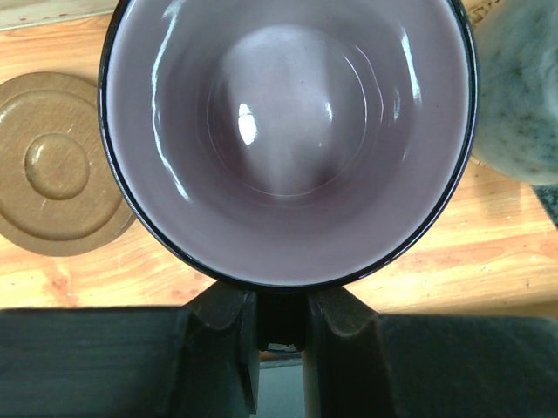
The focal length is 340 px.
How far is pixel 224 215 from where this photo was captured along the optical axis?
0.356ft

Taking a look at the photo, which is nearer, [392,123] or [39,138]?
[392,123]

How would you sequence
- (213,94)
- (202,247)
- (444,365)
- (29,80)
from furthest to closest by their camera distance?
(29,80) > (213,94) > (202,247) > (444,365)

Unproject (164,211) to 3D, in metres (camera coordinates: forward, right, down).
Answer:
(0.095, -0.033, 0.000)

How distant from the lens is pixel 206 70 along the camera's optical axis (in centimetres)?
11.9

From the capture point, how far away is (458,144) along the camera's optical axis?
9.0 centimetres

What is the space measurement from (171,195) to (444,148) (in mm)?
78

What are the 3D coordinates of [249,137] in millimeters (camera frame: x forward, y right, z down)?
(134, -14, -29)

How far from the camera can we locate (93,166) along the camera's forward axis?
0.669 feet

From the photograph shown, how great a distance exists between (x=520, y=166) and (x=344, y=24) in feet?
0.329

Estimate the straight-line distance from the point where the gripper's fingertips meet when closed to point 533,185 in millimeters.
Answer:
142

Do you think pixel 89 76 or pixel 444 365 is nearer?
pixel 444 365

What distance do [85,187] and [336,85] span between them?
6.46 inches

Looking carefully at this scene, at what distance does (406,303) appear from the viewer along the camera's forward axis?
0.217 meters

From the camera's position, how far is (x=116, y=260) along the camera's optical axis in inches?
8.62

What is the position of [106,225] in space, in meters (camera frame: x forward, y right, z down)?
(0.206, -0.108, 0.008)

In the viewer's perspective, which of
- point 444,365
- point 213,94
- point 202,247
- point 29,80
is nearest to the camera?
point 444,365

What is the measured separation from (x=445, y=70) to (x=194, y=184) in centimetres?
8.0

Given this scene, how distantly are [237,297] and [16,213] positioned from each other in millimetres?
196

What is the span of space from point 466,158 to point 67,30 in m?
0.231

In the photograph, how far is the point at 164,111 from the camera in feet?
0.342

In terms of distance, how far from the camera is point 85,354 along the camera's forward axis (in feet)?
0.104

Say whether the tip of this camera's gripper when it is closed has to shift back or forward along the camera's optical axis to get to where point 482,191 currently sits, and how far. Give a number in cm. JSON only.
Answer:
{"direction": "forward", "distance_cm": 5.8}

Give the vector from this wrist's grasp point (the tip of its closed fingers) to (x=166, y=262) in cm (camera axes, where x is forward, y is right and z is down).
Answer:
(6.9, -7.5, 1.4)

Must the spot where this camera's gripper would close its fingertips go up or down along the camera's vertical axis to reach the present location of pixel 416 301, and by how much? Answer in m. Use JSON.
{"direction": "down", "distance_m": 0.039}

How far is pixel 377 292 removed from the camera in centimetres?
21.7

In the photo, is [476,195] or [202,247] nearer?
[202,247]
